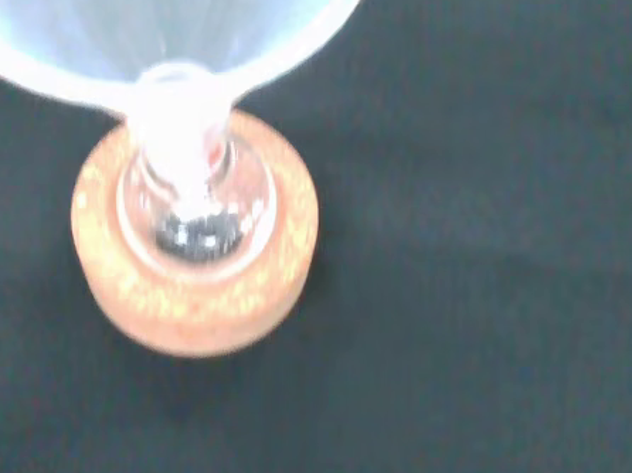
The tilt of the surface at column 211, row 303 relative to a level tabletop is 8°.
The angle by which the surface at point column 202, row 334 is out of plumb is 6°.
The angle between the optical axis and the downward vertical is 25°.
